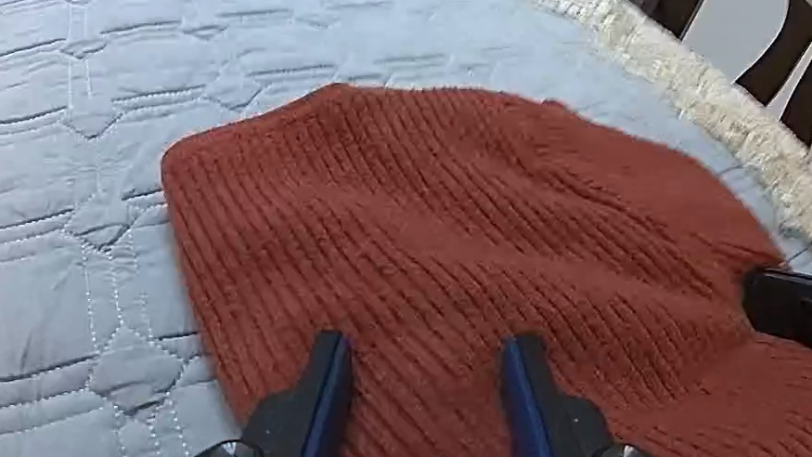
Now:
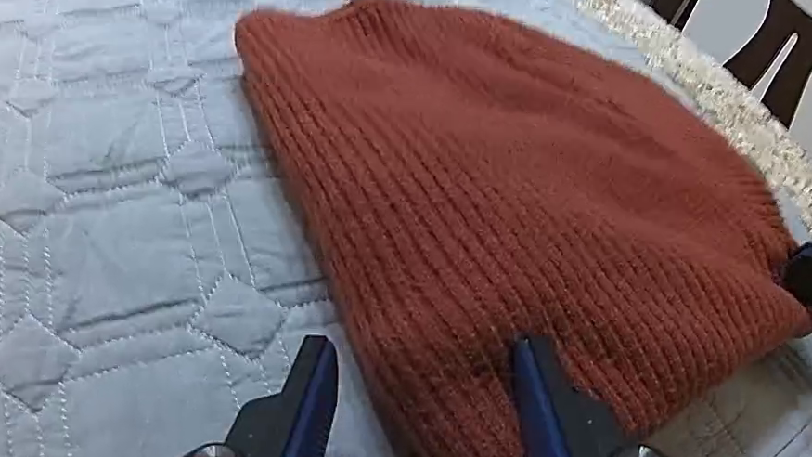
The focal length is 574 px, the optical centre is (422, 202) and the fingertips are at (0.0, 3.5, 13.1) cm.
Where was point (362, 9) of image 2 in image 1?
[323, 109]
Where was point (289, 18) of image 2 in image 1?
[233, 129]
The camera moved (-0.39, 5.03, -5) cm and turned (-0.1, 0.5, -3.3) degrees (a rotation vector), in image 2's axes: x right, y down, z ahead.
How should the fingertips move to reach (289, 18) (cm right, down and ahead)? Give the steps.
Same point in image 1: (233, 129)
Lens distortion: too large to triangulate
Estimated depth ≈ 23.1 cm
Right of the camera ≈ -5.7 cm
Down from the camera ≈ -7.8 cm
From the fingertips = (right, down, depth) - fingertips = (-5.7, -7.8, 23.1) - (0.0, 3.5, 13.1) = (-5.7, -11.3, 10.0) cm
Would closing now pinch that exact spot? no
